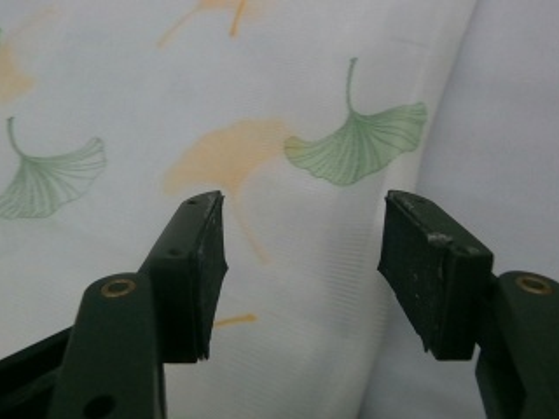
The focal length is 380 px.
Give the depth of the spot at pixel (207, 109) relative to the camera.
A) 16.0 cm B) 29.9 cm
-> A)
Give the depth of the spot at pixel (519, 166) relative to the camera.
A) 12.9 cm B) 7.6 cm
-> A)
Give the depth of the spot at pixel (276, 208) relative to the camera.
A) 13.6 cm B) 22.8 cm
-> A)
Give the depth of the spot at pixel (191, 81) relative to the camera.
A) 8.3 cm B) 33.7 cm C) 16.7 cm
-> C)
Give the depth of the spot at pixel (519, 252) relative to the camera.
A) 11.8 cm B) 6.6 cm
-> A)
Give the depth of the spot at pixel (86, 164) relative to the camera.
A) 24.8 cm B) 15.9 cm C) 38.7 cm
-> B)
